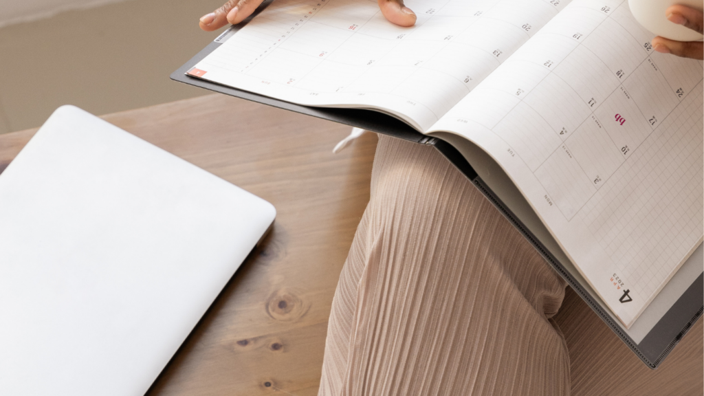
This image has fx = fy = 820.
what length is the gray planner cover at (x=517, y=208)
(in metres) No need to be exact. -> About 0.38m
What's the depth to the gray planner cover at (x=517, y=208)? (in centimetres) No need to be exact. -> About 55cm
